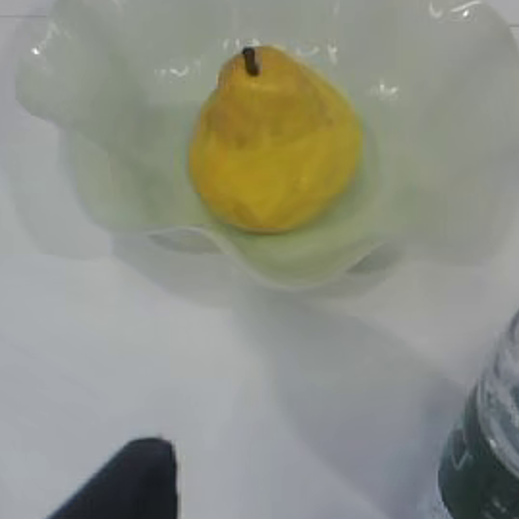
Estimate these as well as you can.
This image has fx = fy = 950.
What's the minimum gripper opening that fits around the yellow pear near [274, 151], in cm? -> 6.8 centimetres
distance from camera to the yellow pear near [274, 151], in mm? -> 370 millimetres
